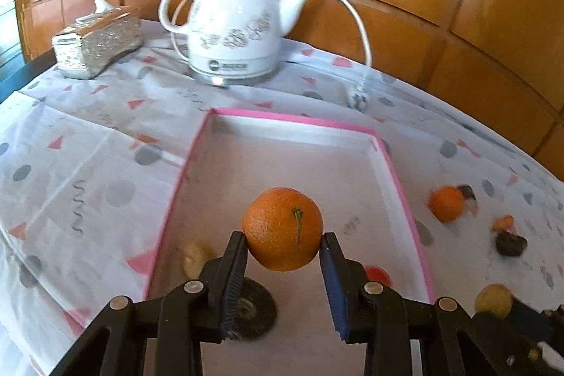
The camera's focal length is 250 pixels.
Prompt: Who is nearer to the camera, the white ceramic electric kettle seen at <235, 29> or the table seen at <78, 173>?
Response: The table.

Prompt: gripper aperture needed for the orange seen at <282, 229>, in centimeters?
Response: 3.8 cm.

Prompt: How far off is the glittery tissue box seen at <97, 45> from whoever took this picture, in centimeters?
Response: 31.7 cm.

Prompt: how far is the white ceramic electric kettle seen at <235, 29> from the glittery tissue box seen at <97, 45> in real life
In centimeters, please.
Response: 26.8 cm.

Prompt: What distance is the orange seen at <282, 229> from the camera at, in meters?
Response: 0.106 m.

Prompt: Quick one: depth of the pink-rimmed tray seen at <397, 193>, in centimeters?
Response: 21.5 cm.

